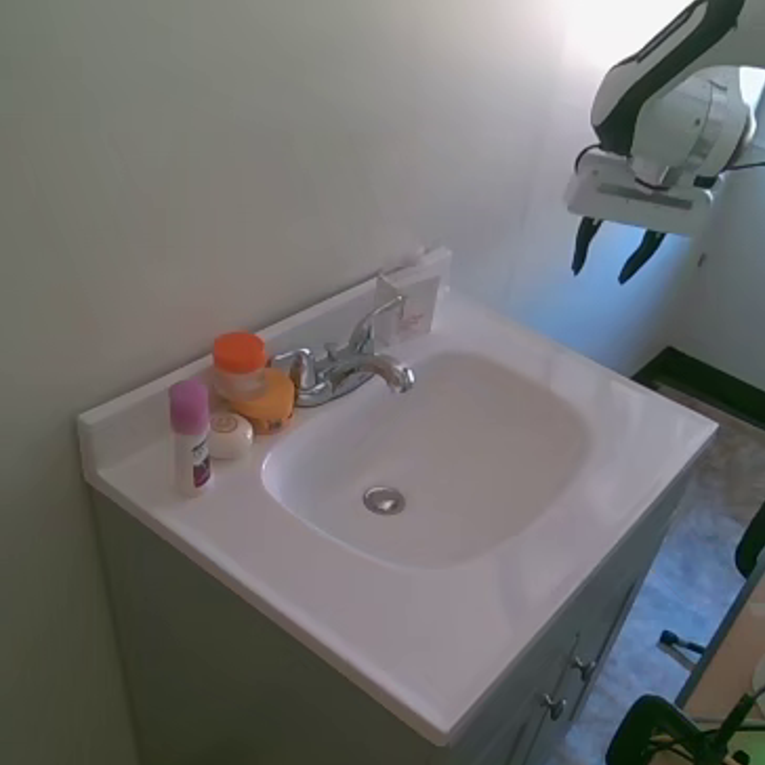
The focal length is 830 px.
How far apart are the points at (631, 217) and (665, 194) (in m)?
0.050
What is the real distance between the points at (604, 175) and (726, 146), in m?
0.181
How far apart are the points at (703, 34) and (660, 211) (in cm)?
35.5
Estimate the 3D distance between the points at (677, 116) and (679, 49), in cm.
10.9
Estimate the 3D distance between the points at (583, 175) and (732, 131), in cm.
20.5
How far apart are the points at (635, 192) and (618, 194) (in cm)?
2.3
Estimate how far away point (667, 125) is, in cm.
91.3
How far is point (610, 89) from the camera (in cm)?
91.3
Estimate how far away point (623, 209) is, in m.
1.116
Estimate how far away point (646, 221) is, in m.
1.133
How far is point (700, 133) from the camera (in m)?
0.919
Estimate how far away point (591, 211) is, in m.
1.115
